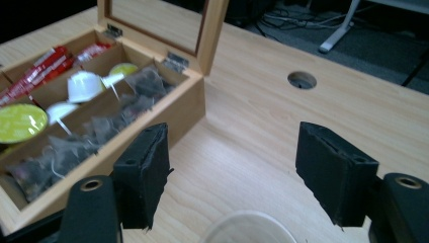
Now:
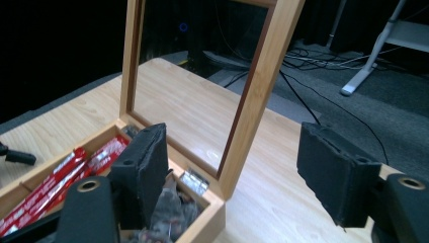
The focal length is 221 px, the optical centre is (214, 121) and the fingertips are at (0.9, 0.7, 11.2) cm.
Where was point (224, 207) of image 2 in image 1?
[202, 80]
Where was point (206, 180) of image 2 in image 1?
[186, 59]
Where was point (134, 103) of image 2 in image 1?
[111, 9]
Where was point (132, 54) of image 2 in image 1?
out of view
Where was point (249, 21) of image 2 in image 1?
out of view
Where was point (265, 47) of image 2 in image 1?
out of view
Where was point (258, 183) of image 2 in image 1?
[236, 84]
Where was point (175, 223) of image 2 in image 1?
[158, 96]
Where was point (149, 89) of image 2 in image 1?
out of view
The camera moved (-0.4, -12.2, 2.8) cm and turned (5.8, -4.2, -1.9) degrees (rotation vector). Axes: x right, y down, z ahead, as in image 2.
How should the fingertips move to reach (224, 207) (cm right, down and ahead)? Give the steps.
In image 1: (202, 80)
Lens distortion: small
With the camera's turn undone = (202, 80) rotated by (-5.8, 4.2, 1.9) degrees = (219, 103)
Parallax in y = 103 − 207 = -104 px
Pixels from centre = 103 − 121 = -18 px
Depth = (focal length × move down − pixels from centre × move ahead) / parallax = (221 × (-12.2) − (-18) × 2.8) / (-104) = (-2696.2 − (-50.4)) / (-104) = -2645.8 / (-104) = 25.4 cm
Right of the camera = (x − centre x) × depth / focal length = (224 − 214) × 25.4 / 221 = 1.1 cm
Down from the camera = (y − centre y) × depth / focal length = (207 − 121) × 25.4 / 221 = 9.9 cm
From the fingertips = (right, down, depth) − fingertips = (1.1, 9.9, 25.4) − (0.9, 0.7, 11.2) = (0.2, 9.2, 14.2) cm
Would closing now pinch that exact spot? no
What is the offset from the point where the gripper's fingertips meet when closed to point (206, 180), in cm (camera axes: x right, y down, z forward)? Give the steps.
In image 1: (186, 59)
Lens distortion: small
With the camera's turn undone = (186, 59) rotated by (-5.8, 4.2, 1.9) degrees = (204, 82)
Parallax in y = 82 − 180 = -98 px
Pixels from centre = 82 − 121 = -39 px
Depth = (focal length × move down − pixels from centre × move ahead) / parallax = (221 × (-12.2) − (-39) × 2.8) / (-98) = (-2696.2 − (-109.2)) / (-98) = -2587 / (-98) = 26.4 cm
Right of the camera = (x − centre x) × depth / focal length = (206 − 214) × 26.4 / 221 = -1.0 cm
Down from the camera = (y − centre y) × depth / focal length = (180 − 121) × 26.4 / 221 = 7.0 cm
From the fingertips = (right, down, depth) − fingertips = (-1.0, 7.0, 26.4) − (0.9, 0.7, 11.2) = (-1.9, 6.3, 15.2) cm
Would closing now pinch that exact spot? no
